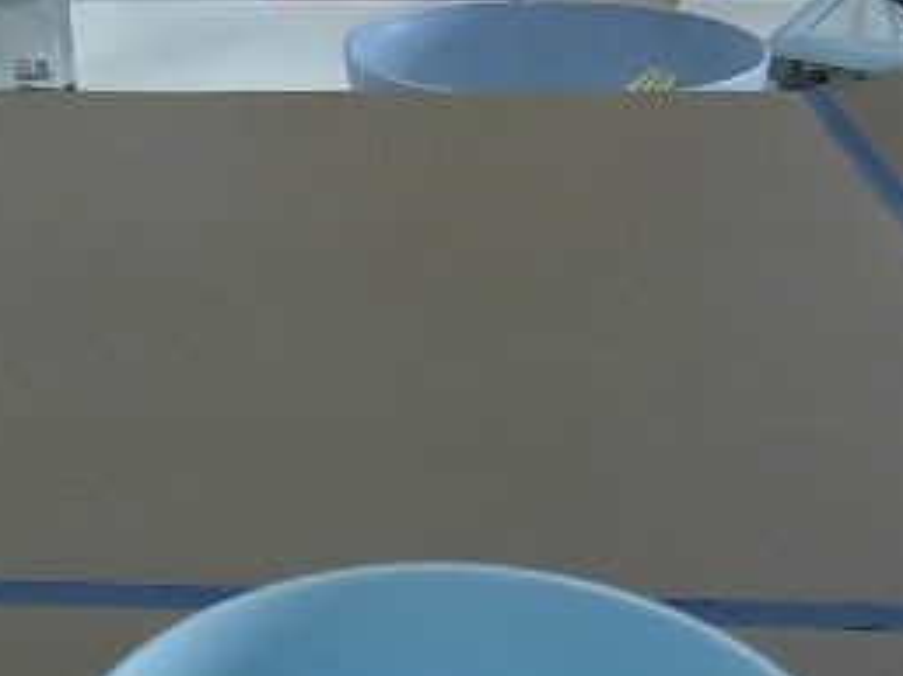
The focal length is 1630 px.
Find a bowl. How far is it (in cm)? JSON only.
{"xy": [491, 40], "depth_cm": 83.7}
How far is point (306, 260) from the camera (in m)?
0.52
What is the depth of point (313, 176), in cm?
58.7
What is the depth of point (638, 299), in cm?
48.1
